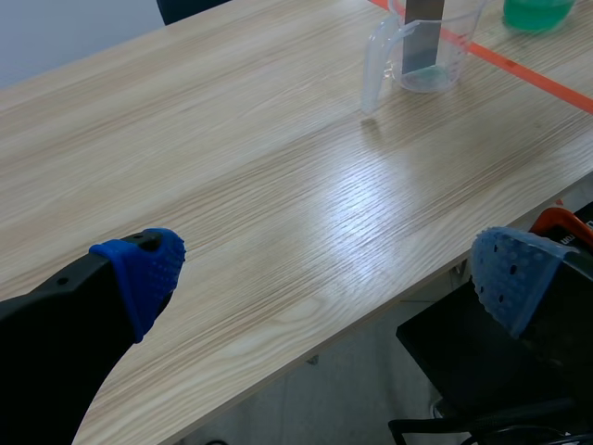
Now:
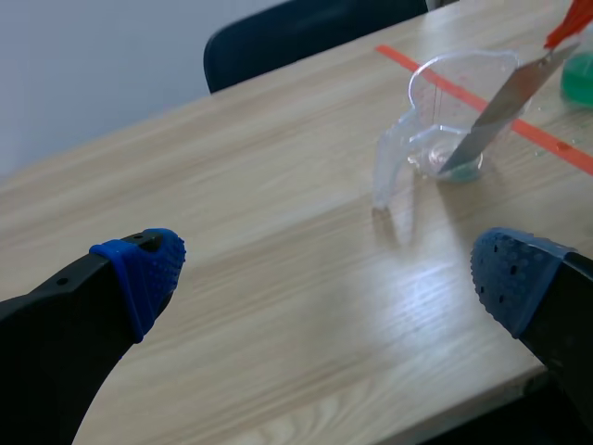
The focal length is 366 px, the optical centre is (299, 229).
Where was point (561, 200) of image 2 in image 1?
[514, 105]
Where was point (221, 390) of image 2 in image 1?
[267, 276]
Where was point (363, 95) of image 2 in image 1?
[330, 24]
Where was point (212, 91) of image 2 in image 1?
[166, 23]
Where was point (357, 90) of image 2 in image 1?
[322, 19]
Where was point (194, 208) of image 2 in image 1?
[187, 134]
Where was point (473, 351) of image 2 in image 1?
[467, 218]
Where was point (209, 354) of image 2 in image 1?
[246, 252]
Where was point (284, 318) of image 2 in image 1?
[307, 215]
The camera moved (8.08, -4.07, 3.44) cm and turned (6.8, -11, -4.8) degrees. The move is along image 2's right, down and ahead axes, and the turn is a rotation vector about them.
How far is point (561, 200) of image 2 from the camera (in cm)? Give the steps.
Match in image 1: (514, 105)
Lens distortion: small
Without the rotation = (514, 105) rotated by (-6.8, 11, 4.8) degrees = (622, 161)
Shift in x = 622 - 561 = 61 px
Pixels from centre = 622 - 299 = 323 px
Depth = (focal length * move right - pixels from centre * move ahead) / shift = (366 * 8.08 - 323 * 3.44) / 61 = (2957.28 - 1111.12) / 61 = 1846.16 / 61 = 30.3 cm
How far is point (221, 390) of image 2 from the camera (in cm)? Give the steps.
Match in image 1: (267, 276)
Lens distortion: small
Without the rotation = (267, 276) rotated by (-6.8, 11, 4.8) degrees = (332, 321)
Shift in x = 332 - 221 = 111 px
Pixels from centre = 332 - 299 = 33 px
Depth = (focal length * move right - pixels from centre * move ahead) / shift = (366 * 8.08 - 33 * 3.44) / 111 = (2957.28 - 113.52) / 111 = 2843.76 / 111 = 25.6 cm
